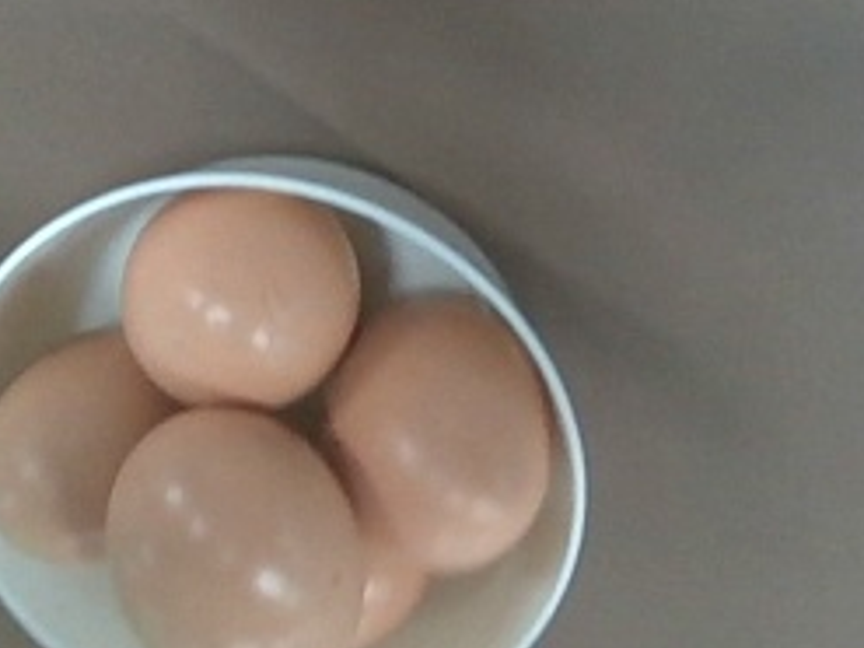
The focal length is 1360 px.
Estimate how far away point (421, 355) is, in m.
0.238
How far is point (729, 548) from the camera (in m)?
0.287
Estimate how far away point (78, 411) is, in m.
0.244
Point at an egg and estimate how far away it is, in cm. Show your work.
Pixel: (243, 288)
Edge pixels: (124, 297), (358, 297)
Apparent size = 358 - 124 = 234 px
True size ≈ 4.0 cm
Distance from the camera = focal length × true size / apparent size = 1360 × 4.0 / 234 = 23.2 cm
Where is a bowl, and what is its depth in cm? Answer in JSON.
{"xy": [57, 288], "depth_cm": 25.5}
